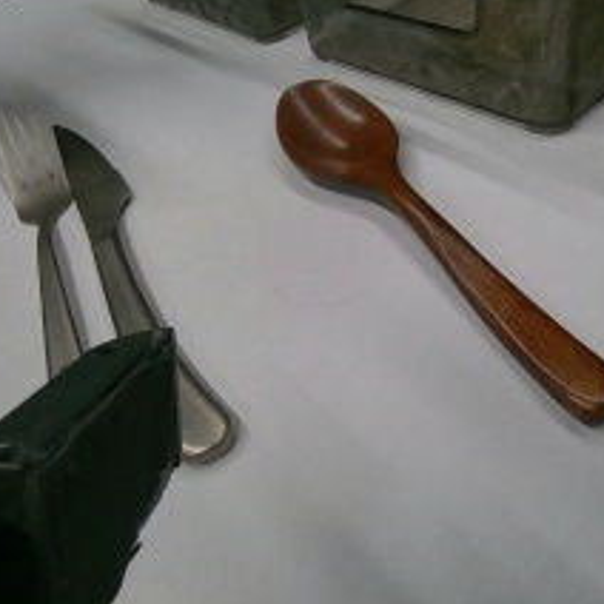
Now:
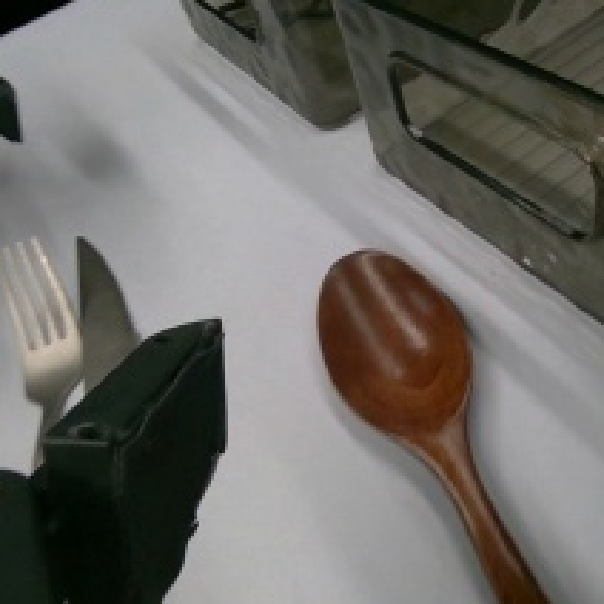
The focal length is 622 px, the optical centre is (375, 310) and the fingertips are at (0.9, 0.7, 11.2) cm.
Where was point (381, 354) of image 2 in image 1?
[328, 135]
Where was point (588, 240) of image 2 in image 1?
[472, 36]
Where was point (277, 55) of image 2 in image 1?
out of view
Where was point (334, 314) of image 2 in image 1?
[289, 122]
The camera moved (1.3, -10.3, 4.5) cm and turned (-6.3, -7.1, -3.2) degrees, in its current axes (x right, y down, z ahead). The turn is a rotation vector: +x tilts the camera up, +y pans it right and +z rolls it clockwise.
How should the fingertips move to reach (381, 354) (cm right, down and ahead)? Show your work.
Match in image 1: (328, 135)
Lens distortion: small
Corrected for the turn = (328, 135) rotated by (6.3, 7.1, 3.2) degrees = (417, 58)
Disparity in y = 58 - 354 = -296 px
Pixels from centre = 58 - 310 = -252 px
Depth = (focal length · move down - pixels from centre · move ahead) / disparity = (622 · (-10.3) - (-252) · 4.5) / (-296) = (-6406.6 - (-1134)) / (-296) = -5272.6 / (-296) = 17.8 cm
Right of the camera = (x - centre x) · depth / focal length = (381 - 375) · 17.8 / 622 = 0.2 cm
Down from the camera = (y - centre y) · depth / focal length = (354 - 310) · 17.8 / 622 = 1.3 cm
Offset = (right, down, depth) - fingertips = (0.2, 1.3, 17.8) - (0.9, 0.7, 11.2) = (-0.7, 0.6, 6.6) cm
Is that point where the fingertips would close? no
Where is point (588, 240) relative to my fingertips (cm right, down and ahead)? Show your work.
Match in image 1: (472, 36)
Lens distortion: small
Corrected for the turn = (472, 36) rotated by (6.3, 7.1, 3.2) degrees = (580, -51)
Disparity in y = -51 - 240 = -291 px
Pixels from centre = -51 - 310 = -361 px
Depth = (focal length · move down - pixels from centre · move ahead) / disparity = (622 · (-10.3) - (-361) · 4.5) / (-291) = (-6406.6 - (-1624.5)) / (-291) = -4782.1 / (-291) = 16.4 cm
Right of the camera = (x - centre x) · depth / focal length = (588 - 375) · 16.4 / 622 = 5.6 cm
Down from the camera = (y - centre y) · depth / focal length = (240 - 310) · 16.4 / 622 = -1.8 cm
Offset = (right, down, depth) - fingertips = (5.6, -1.8, 16.4) - (0.9, 0.7, 11.2) = (4.7, -2.5, 5.2) cm
Is that point where the fingertips would close? no
